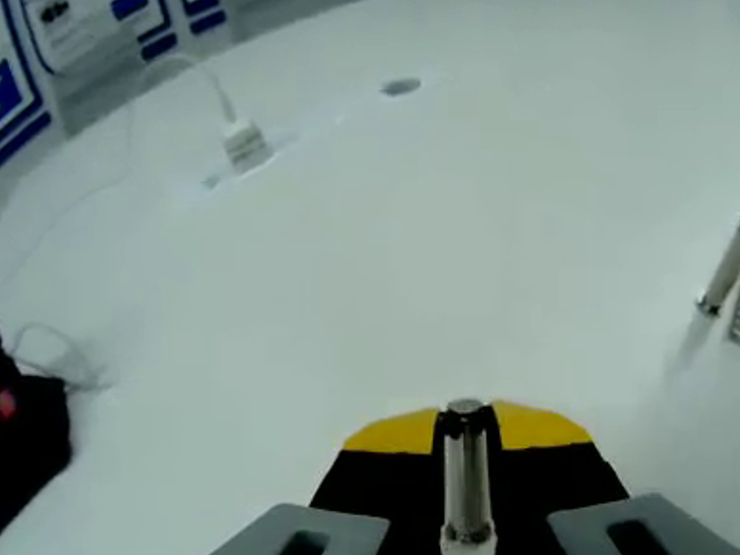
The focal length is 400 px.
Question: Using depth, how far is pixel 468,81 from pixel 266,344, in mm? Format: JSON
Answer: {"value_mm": 319}

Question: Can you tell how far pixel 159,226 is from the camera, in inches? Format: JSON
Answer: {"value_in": 12.7}

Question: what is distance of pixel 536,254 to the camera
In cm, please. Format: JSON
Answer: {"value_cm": 20.6}

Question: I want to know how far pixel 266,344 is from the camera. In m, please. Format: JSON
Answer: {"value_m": 0.215}

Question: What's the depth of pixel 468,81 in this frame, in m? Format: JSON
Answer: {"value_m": 0.366}

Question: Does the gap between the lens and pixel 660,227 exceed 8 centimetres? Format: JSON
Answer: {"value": true}

